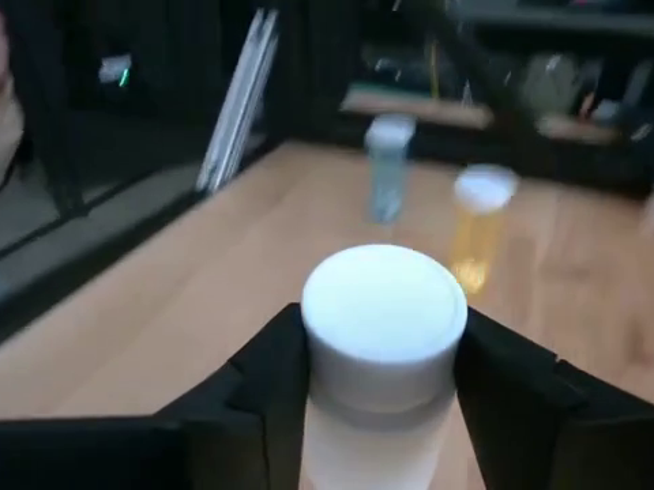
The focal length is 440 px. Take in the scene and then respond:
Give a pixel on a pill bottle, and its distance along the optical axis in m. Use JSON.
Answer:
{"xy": [380, 358], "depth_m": 0.081}

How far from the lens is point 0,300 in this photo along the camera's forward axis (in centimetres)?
22.8

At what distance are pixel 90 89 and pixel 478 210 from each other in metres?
0.481

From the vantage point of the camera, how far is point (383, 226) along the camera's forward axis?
0.295m

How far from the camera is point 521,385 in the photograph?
0.221 feet

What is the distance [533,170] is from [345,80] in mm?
193

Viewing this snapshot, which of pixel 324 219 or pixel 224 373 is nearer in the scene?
pixel 224 373

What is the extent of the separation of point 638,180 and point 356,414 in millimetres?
329

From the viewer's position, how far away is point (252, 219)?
30.3 cm

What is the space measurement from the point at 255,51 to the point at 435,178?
0.589ft

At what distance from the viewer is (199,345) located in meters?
0.207

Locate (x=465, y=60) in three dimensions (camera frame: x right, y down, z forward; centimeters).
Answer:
(10.5, -14.0, 32.8)

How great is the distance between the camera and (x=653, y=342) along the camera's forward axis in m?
0.204

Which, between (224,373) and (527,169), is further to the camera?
(527,169)

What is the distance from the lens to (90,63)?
19.53 inches

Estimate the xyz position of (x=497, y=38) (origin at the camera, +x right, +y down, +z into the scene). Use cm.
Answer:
(28.6, -34.6, 72.4)

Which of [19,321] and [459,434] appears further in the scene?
[19,321]

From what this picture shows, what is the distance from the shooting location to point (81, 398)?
18.3 centimetres
